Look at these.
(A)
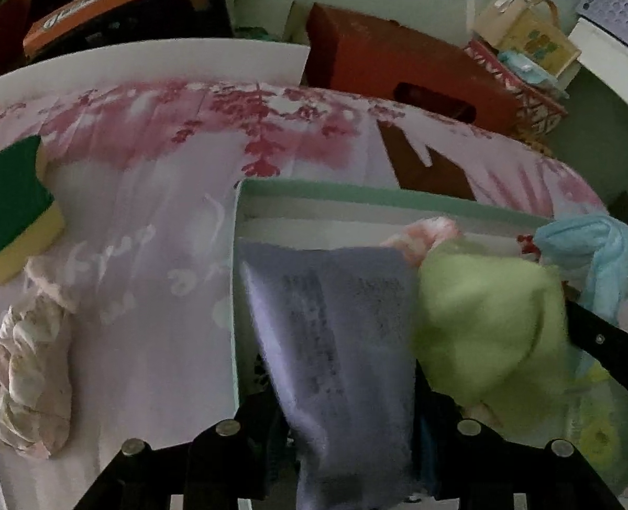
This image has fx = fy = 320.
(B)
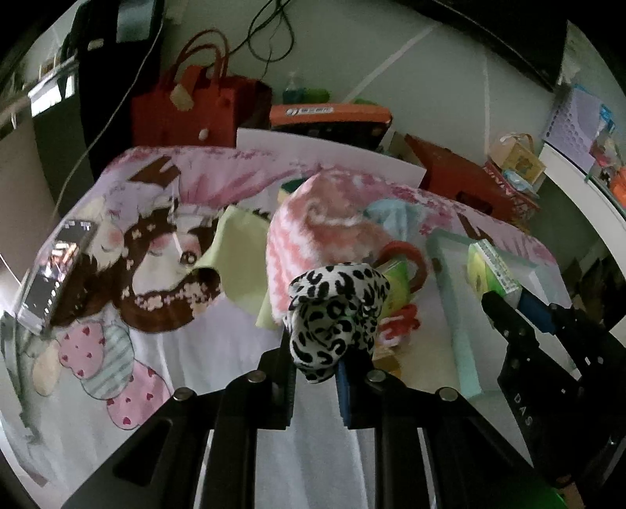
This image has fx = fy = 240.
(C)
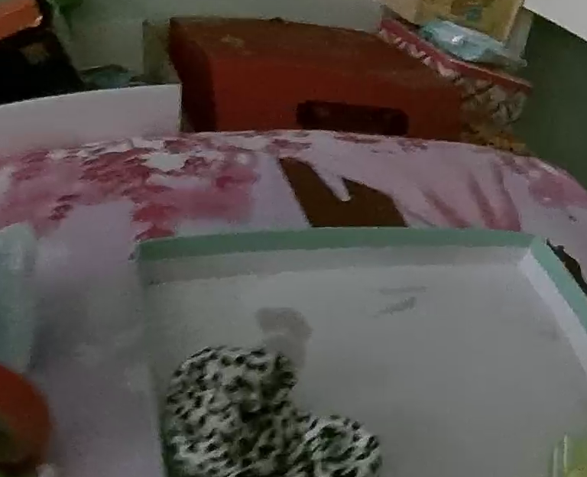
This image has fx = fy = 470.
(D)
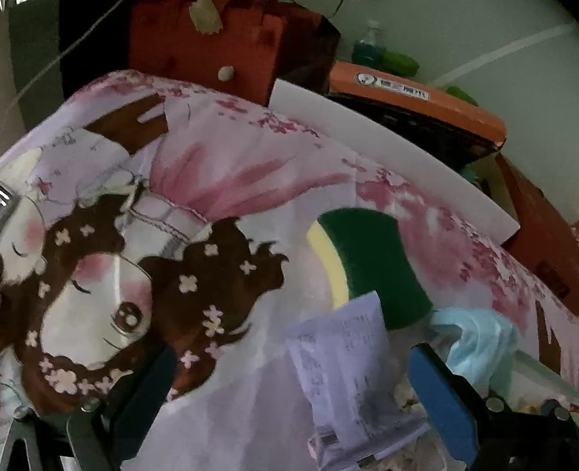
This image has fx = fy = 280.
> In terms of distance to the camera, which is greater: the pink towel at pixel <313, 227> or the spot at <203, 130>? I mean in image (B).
the spot at <203, 130>
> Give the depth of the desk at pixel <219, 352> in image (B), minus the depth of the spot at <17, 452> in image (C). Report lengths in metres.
0.038 meters
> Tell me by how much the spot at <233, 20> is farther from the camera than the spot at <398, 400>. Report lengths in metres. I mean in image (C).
roughly 0.418 meters
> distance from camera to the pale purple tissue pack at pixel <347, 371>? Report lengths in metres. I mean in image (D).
roughly 0.124 meters
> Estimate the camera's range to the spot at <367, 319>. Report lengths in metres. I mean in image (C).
roughly 0.261 meters
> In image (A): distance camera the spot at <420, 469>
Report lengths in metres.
roughly 0.073 meters
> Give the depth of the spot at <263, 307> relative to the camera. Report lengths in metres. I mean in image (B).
roughly 0.190 meters
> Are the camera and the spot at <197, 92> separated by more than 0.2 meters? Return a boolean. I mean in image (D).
true
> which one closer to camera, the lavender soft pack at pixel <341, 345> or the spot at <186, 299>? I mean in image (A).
the lavender soft pack at pixel <341, 345>
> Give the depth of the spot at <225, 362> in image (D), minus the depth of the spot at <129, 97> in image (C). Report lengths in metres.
-0.241 meters
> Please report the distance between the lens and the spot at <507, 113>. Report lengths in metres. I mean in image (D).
roughly 0.446 meters
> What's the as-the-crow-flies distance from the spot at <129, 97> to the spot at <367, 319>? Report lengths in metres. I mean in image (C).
roughly 0.280 meters
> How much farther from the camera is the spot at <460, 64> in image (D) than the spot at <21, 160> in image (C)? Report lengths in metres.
0.090 meters
